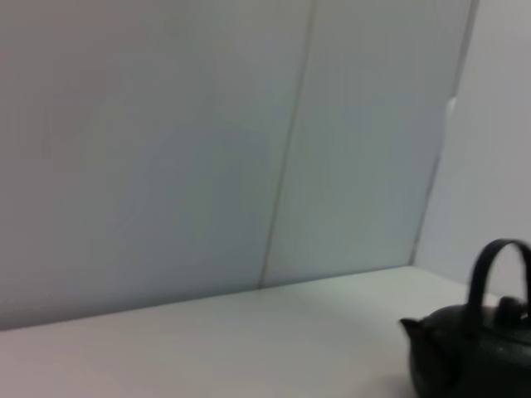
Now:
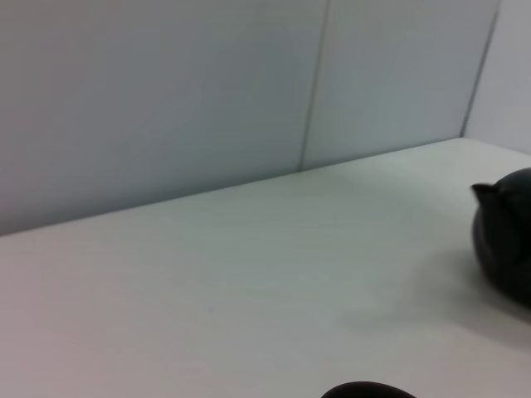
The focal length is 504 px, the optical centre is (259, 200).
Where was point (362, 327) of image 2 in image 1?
out of view
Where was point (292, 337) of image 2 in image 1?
out of view
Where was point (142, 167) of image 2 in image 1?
[57, 305]
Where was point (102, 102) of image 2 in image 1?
[27, 245]
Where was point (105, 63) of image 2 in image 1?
[36, 211]
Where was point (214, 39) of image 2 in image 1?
[140, 193]
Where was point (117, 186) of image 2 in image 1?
[29, 324]
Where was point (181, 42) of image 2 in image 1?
[109, 195]
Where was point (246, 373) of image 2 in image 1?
out of view
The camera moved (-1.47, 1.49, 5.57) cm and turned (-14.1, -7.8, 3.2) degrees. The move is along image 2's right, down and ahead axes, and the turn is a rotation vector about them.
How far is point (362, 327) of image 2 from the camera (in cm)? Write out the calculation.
Match in image 1: out of view, so can't triangulate
Estimated depth ≈ 31.7 cm
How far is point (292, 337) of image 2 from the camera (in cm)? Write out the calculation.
Match in image 1: out of view, so can't triangulate
Estimated depth ≈ 29.8 cm
